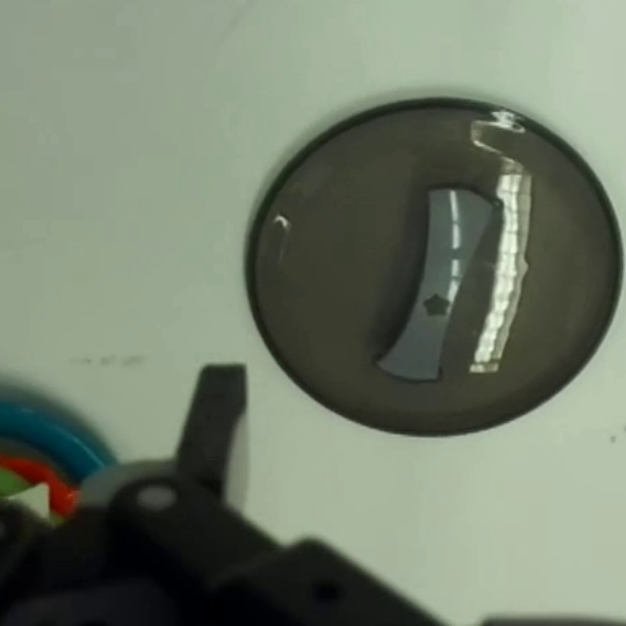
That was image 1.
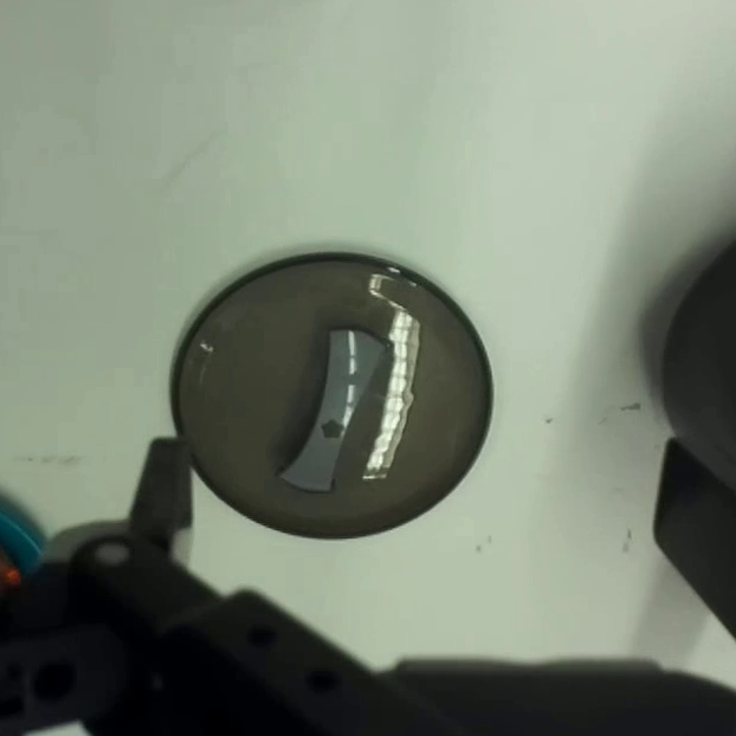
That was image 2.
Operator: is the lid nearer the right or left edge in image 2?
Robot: left
